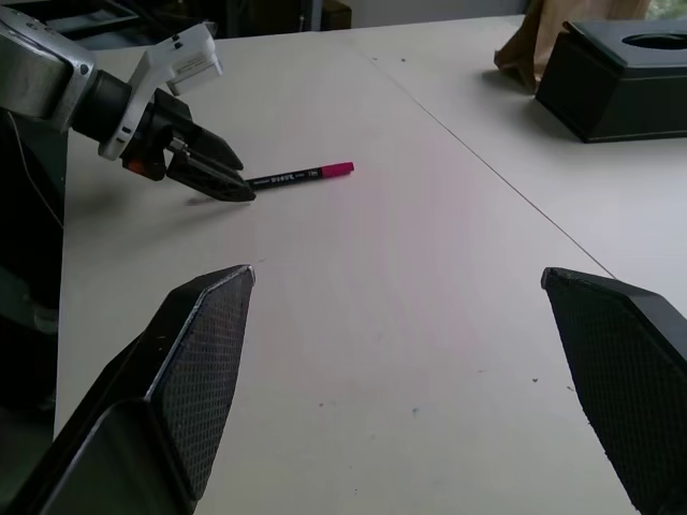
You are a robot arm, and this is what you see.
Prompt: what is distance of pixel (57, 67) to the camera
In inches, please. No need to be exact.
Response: 11 inches

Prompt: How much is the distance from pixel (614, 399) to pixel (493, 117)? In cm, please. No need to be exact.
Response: 50 centimetres

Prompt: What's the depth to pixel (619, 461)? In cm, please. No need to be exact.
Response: 7 centimetres

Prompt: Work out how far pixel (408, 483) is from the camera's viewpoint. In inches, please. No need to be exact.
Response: 8 inches

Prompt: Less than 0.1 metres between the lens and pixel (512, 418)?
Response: No

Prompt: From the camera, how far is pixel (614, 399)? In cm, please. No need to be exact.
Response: 7 centimetres

